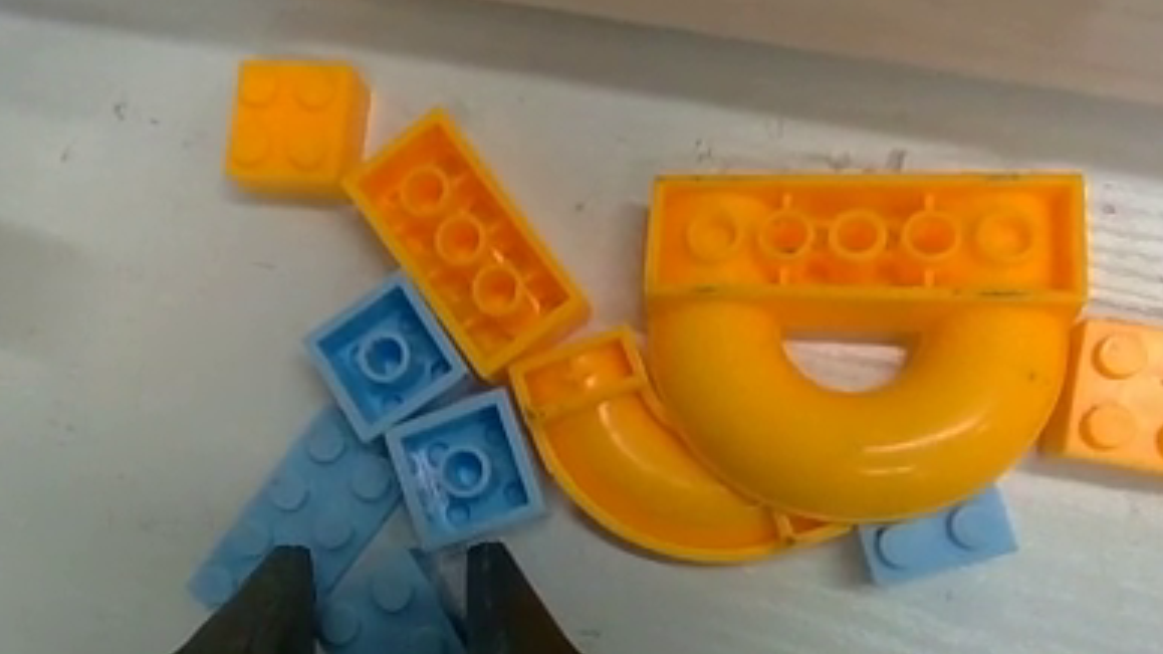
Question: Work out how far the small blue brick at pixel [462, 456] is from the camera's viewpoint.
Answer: 149 mm

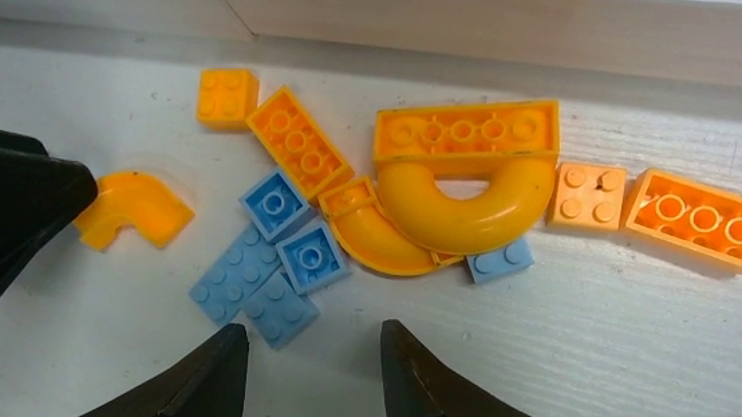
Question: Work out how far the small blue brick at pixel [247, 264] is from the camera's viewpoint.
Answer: 163 mm

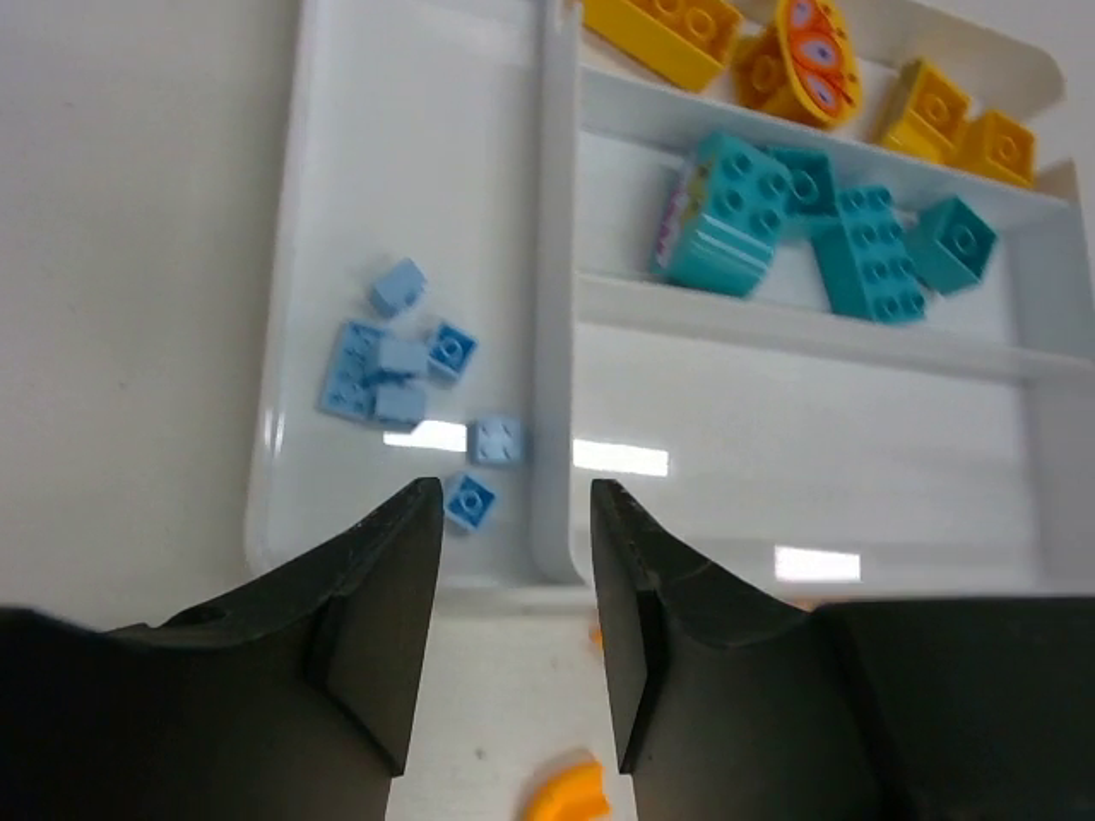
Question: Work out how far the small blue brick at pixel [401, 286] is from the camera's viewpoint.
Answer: 220 mm

